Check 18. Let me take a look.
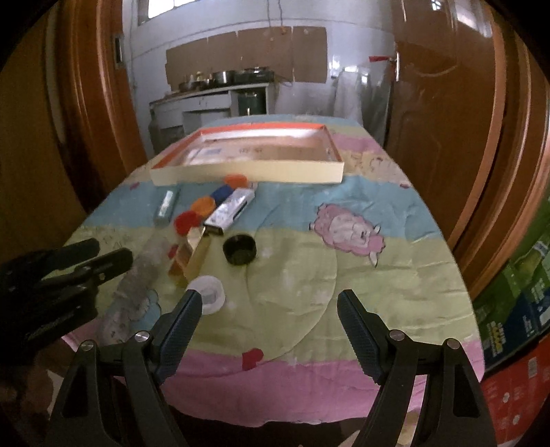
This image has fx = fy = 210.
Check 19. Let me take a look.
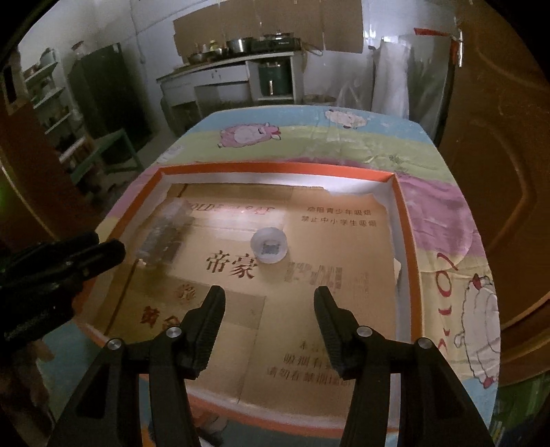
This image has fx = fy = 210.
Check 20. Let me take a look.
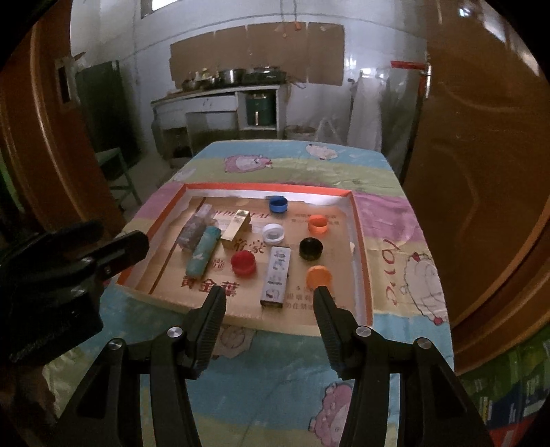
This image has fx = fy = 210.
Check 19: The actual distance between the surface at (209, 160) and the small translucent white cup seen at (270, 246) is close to 21.1 centimetres.
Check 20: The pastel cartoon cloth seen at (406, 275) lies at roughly 24.3 centimetres from the camera.
